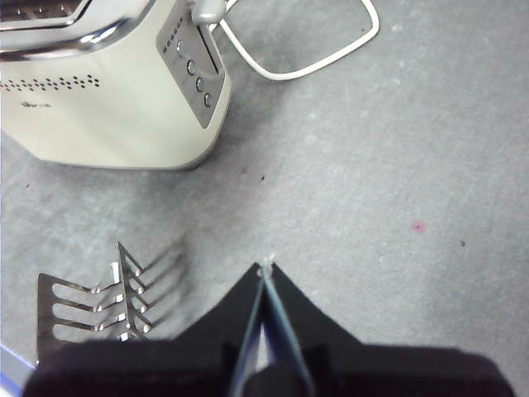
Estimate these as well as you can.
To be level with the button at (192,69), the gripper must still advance 10 in.
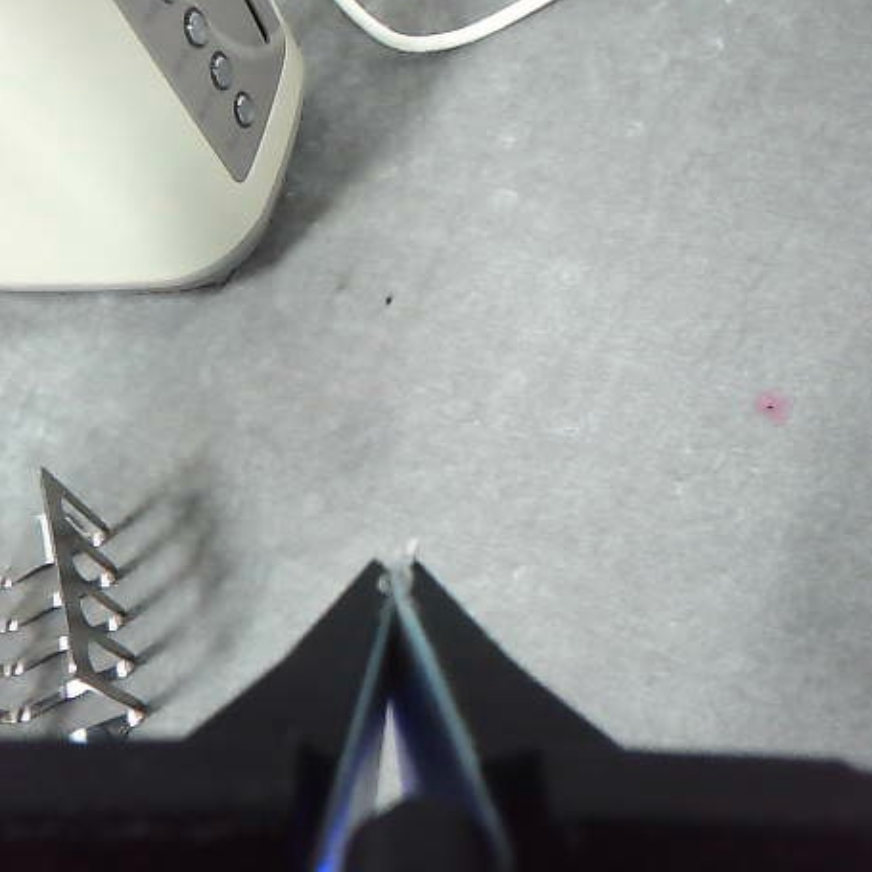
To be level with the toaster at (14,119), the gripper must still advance 8 in.
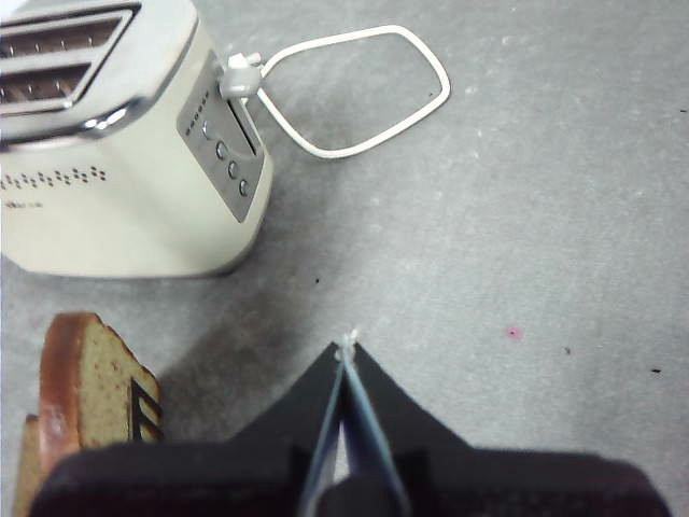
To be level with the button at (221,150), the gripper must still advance 10 in.
